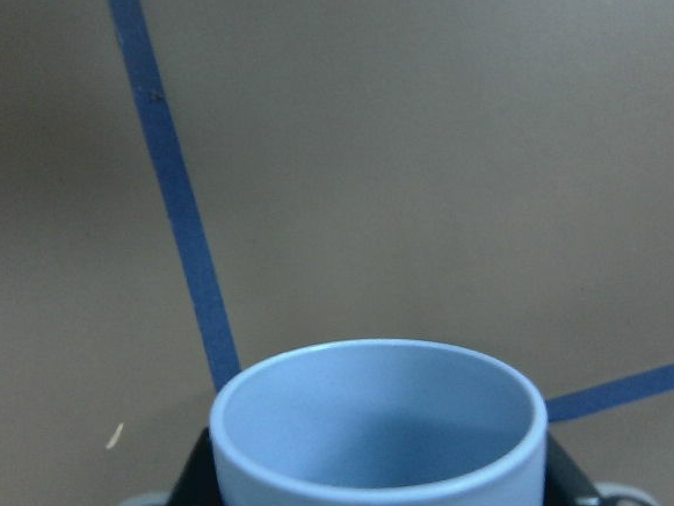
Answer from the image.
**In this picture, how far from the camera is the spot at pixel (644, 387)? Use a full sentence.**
From the viewpoint of this photo, the spot at pixel (644, 387) is 203 mm away.

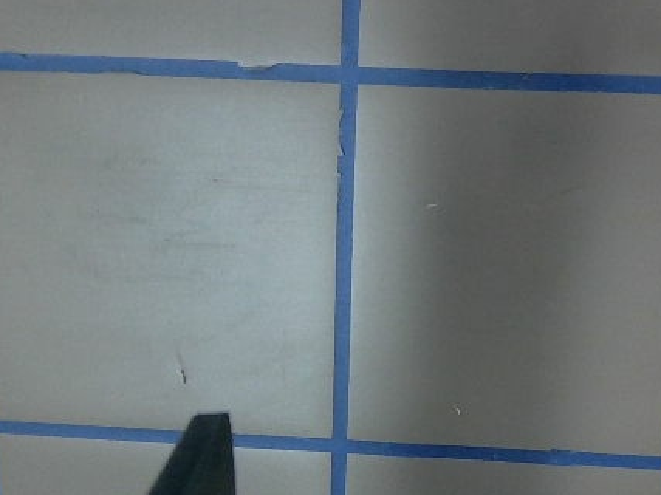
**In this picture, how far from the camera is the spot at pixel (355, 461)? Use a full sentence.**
From the viewpoint of this photo, the spot at pixel (355, 461) is 477 mm away.

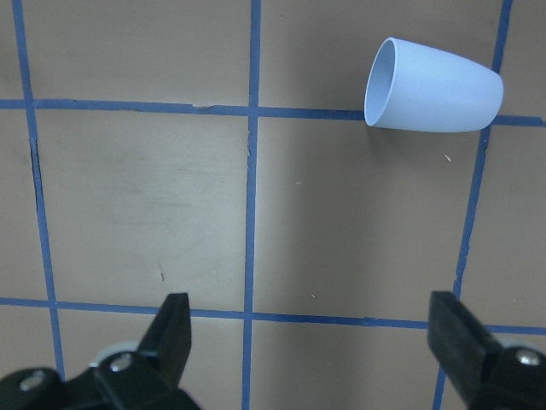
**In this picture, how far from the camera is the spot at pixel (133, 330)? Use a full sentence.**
From the viewpoint of this photo, the spot at pixel (133, 330) is 487 mm away.

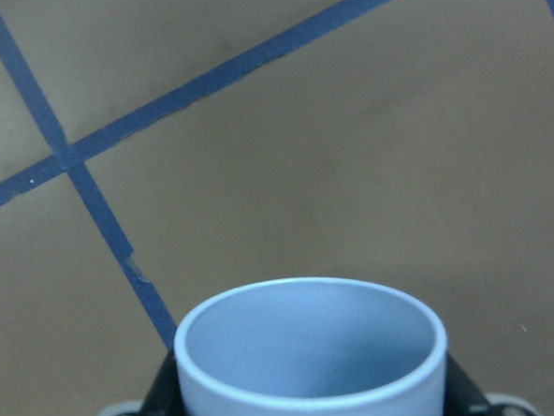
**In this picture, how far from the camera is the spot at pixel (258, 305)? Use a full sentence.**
From the viewpoint of this photo, the spot at pixel (258, 305) is 166 mm away.

